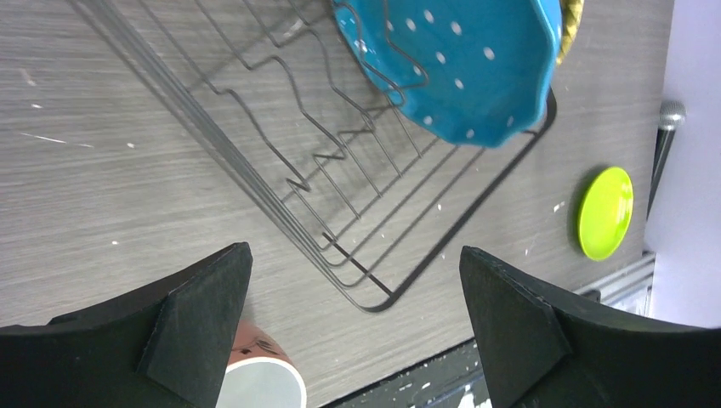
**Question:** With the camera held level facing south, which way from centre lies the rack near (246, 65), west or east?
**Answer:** east

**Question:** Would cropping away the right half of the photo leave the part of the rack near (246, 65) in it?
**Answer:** yes

